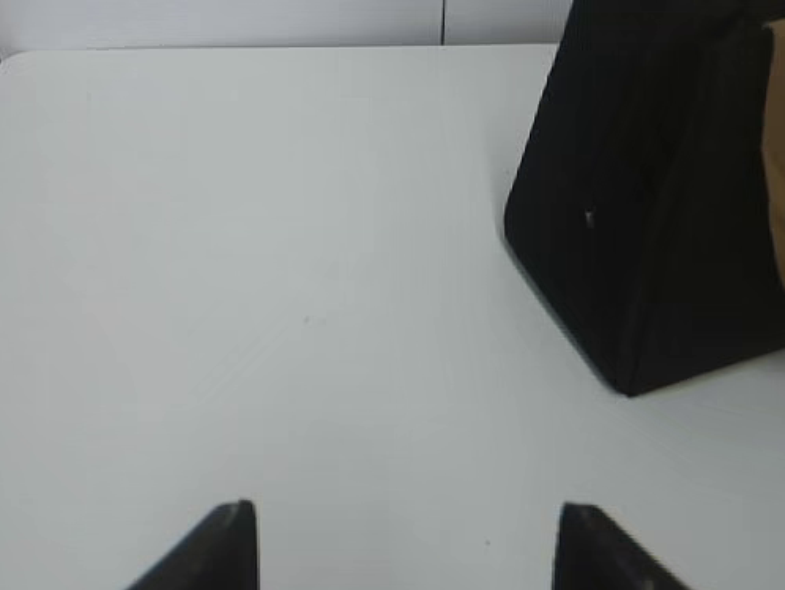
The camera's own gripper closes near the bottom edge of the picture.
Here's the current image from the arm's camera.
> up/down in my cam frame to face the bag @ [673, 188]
up
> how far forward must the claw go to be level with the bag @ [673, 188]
around 20 centimetres
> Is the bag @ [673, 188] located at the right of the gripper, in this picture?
yes
